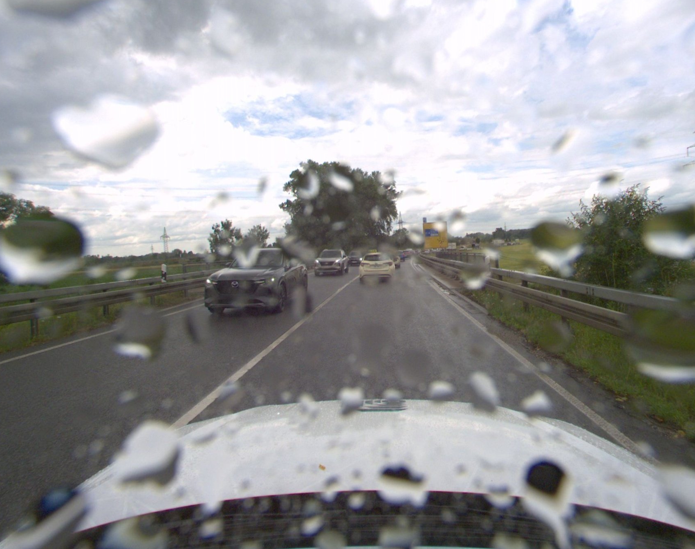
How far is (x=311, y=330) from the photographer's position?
25.9ft

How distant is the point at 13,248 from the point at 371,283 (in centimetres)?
2325

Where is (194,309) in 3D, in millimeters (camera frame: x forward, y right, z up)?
(11445, -4226, -939)

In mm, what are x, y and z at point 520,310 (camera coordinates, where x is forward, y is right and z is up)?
(8696, 3878, -787)

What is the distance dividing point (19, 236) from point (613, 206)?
33552 mm

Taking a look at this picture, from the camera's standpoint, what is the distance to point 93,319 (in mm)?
9746

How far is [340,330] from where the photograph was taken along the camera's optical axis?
775 cm

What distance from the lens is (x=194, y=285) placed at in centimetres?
1436

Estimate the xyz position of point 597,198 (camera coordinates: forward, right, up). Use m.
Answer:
(8.93, 5.93, 1.77)

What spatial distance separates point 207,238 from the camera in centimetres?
6389

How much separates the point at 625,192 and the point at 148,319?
11.4 meters

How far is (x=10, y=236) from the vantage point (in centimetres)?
2735

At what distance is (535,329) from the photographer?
256 inches

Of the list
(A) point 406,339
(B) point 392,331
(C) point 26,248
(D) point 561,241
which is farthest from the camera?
(C) point 26,248

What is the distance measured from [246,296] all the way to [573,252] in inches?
312

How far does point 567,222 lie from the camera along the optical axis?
30.4ft

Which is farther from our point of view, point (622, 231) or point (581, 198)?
point (581, 198)

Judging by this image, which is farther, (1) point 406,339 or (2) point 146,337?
(2) point 146,337

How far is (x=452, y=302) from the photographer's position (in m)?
11.2

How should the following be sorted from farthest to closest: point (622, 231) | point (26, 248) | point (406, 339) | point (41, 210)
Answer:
point (41, 210) > point (26, 248) > point (622, 231) > point (406, 339)

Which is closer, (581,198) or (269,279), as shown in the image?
(581,198)

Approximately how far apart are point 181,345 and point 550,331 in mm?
6314

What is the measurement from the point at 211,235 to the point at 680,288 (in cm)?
6467
